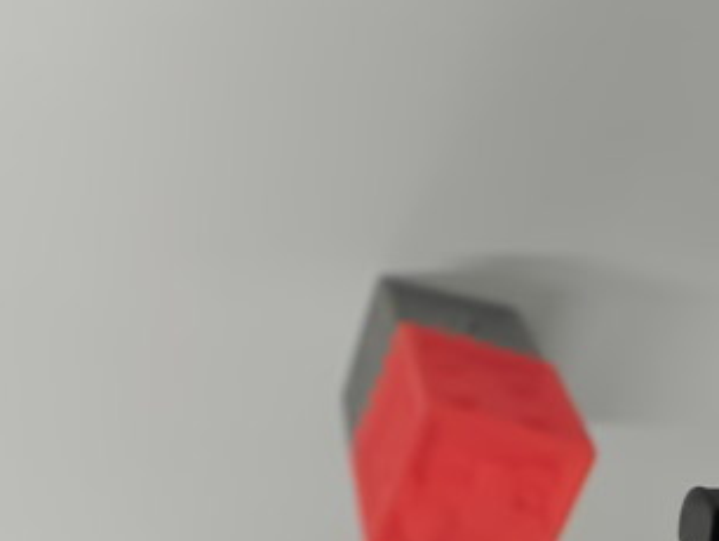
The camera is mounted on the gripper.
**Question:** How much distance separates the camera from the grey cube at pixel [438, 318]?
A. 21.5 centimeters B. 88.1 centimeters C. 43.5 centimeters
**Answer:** C. 43.5 centimeters

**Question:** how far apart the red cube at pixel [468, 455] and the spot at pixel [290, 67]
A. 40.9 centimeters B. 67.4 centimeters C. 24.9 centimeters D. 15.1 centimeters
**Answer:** D. 15.1 centimeters

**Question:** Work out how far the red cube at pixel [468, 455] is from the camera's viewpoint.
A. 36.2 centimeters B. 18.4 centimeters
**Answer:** A. 36.2 centimeters

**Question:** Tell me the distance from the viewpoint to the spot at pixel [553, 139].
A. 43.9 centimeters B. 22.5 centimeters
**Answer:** A. 43.9 centimeters

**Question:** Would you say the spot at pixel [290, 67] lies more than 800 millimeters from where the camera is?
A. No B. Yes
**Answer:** A. No

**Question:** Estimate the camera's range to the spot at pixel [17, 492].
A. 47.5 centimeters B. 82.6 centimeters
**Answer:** A. 47.5 centimeters

